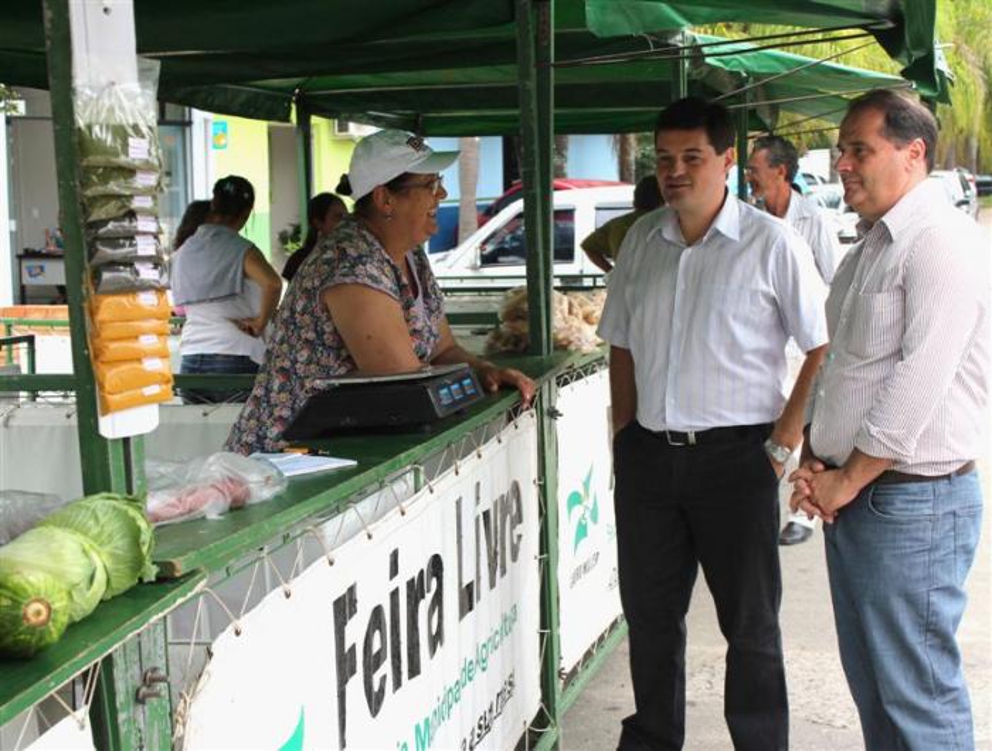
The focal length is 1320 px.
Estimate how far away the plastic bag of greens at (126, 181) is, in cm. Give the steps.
Edge pixels: (81, 182), (161, 181)
Actual size ≈ 12.2 cm
Size in pixels = √((161 - 81)² + (182 - 181)²) = 80 px
Distance from the camera = focal length × actual size / size in pixels = 1320 × 12.2 / 80 = 201.3 cm
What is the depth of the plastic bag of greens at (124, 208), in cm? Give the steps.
Edge pixels: (84, 210), (158, 202)
Actual size ≈ 11.3 cm
Size in pixels = √((158 - 84)² + (210 - 202)²) = 74 px
Distance from the camera = focal length × actual size / size in pixels = 1320 × 11.3 / 74 = 201.6 cm
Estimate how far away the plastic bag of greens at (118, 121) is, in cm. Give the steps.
Edge pixels: (141, 72), (140, 168)
Actual size ≈ 14.5 cm
Size in pixels = √((141 - 140)² + (168 - 72)²) = 96 px
Distance from the camera = focal length × actual size / size in pixels = 1320 × 14.5 / 96 = 199.4 cm
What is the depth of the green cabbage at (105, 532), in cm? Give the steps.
Edge pixels: (80, 498), (145, 582)
Actual size ≈ 15.8 cm
Size in pixels = √((145 - 80)² + (582 - 498)²) = 106 px
Distance from the camera = focal length × actual size / size in pixels = 1320 × 15.8 / 106 = 196.8 cm
